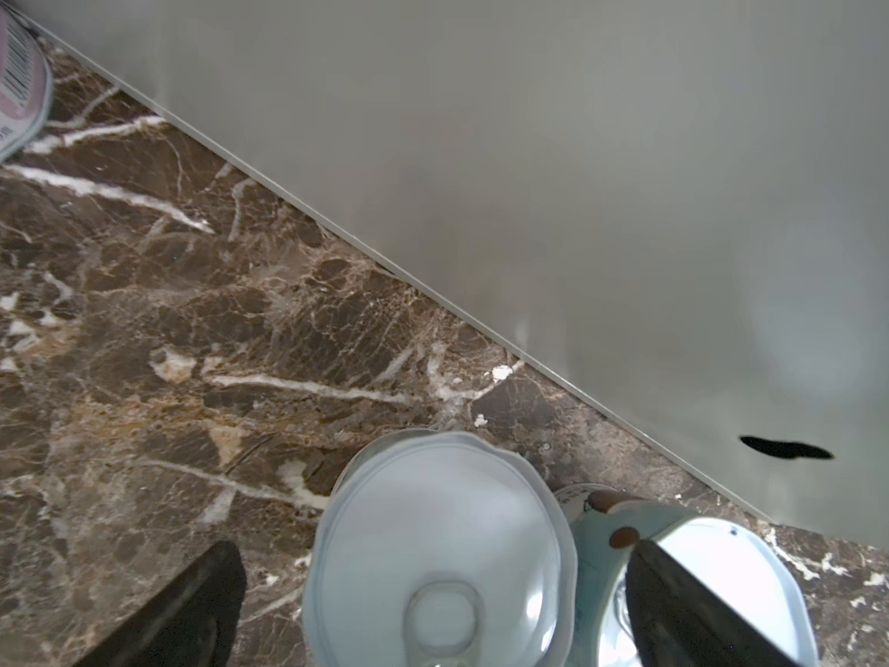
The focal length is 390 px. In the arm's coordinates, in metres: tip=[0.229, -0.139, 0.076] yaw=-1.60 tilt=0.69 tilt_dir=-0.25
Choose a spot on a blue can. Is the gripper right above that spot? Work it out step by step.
Blue can: at (440, 525)
Spot straight below the gripper: (421, 555)
Gap right in the picture ≈ 0.005 m
Gap up in the picture ≈ 0.006 m
Picture right, in the arm's axes = (cos(yaw), sin(yaw)) = (cos(-1.60), sin(-1.60)) = (-0.029, -1.000)
Picture up, in the arm's axes = (-sin(yaw), cos(yaw)) = (1.000, -0.029)
Move = gap right · picture right + gap up · picture up = 0.005 · (-0.029, -1.000) + 0.006 · (1.000, -0.029) = (0.006, -0.005) m
New position = tip + move = (0.229, -0.139) + (0.006, -0.005) = (0.235, -0.144) m
Distance to move = √(0.006² + (-0.005)²) = 0.008 m
Lined up (within 0.02 m)? 0.008 < 0.02, so yes
